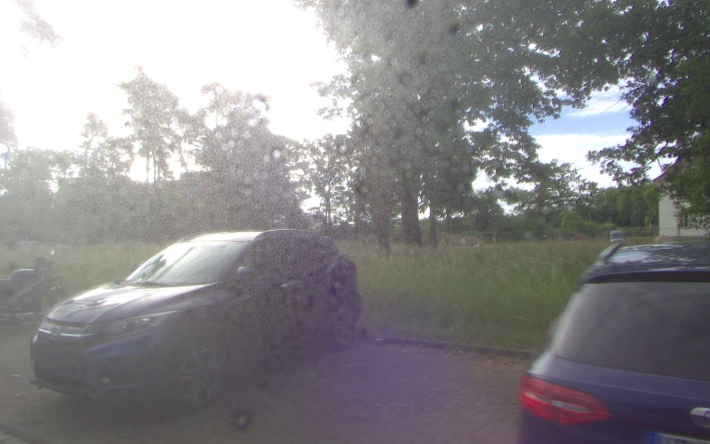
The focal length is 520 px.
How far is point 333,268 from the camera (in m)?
6.76

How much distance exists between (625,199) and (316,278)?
14.6m

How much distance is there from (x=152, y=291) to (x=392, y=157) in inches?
767

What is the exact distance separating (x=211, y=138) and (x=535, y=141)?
44.8m

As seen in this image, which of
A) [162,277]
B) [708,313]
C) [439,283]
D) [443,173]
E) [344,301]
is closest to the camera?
[708,313]

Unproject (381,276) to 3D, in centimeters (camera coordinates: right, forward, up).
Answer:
(46, 946, -96)

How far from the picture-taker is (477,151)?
29.0 metres

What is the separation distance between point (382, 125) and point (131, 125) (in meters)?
39.7

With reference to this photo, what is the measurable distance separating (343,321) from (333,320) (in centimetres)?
29

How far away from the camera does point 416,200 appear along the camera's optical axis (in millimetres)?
27964

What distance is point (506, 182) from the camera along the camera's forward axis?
30276 mm

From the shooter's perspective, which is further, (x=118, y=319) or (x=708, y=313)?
(x=118, y=319)

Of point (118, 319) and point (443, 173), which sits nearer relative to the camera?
point (118, 319)

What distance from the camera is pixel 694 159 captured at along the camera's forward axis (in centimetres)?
4469

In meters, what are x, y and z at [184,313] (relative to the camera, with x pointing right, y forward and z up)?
(-1.49, 4.45, -0.77)

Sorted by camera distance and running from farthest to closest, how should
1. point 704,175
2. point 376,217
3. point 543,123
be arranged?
point 704,175 > point 543,123 > point 376,217

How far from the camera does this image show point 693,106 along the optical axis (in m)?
15.9

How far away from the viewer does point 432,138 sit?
102ft

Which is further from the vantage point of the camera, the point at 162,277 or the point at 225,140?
the point at 225,140

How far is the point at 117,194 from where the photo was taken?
75444 mm

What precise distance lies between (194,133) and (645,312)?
205ft

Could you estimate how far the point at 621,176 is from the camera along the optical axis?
59.7 feet

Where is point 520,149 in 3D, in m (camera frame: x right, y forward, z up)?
(8.37, 27.28, 3.55)
